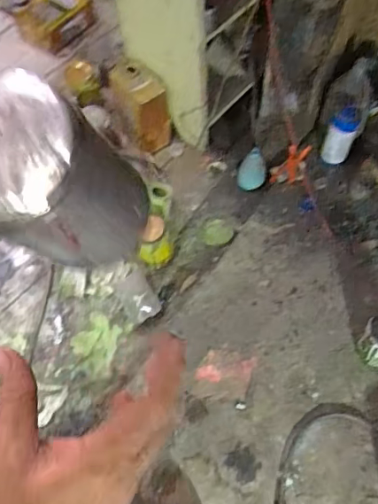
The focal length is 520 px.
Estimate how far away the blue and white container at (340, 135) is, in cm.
165.0
